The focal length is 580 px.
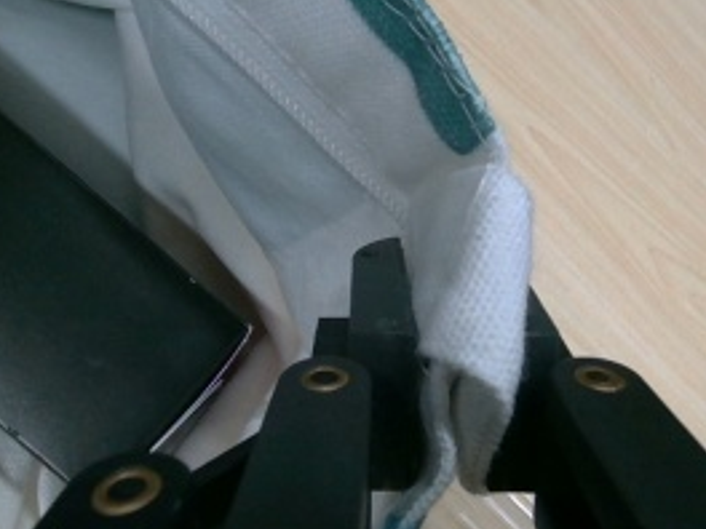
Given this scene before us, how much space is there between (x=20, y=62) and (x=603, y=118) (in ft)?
0.762

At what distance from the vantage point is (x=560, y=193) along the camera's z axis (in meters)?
0.241

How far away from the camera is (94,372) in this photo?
0.413 ft

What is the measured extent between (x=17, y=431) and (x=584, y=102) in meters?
0.244

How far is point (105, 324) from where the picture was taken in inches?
5.06

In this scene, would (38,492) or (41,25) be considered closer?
(38,492)

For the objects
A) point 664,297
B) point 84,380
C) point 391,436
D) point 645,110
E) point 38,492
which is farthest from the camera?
point 645,110

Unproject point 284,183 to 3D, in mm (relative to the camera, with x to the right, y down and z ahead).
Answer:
(-15, -18, 130)

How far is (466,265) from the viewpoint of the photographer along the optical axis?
2.87 inches

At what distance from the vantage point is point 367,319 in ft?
0.264

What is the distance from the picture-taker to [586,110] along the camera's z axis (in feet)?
0.839

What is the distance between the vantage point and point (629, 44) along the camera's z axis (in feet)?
0.897

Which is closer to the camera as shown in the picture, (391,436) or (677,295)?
(391,436)

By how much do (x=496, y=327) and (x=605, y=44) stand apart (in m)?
0.250

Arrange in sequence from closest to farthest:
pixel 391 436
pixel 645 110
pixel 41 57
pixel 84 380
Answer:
pixel 391 436 → pixel 84 380 → pixel 41 57 → pixel 645 110

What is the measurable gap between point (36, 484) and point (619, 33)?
29.7cm

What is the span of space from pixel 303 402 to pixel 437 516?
148mm

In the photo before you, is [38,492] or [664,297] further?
[664,297]

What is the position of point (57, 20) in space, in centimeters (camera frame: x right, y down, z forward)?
(-10.2, -8.4, 20.1)

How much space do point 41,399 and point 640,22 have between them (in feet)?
0.978

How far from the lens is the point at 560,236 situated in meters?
0.235

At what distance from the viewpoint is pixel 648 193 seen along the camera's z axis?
0.252 meters

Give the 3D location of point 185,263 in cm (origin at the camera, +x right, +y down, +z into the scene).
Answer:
(-5.3, 0.0, 18.7)
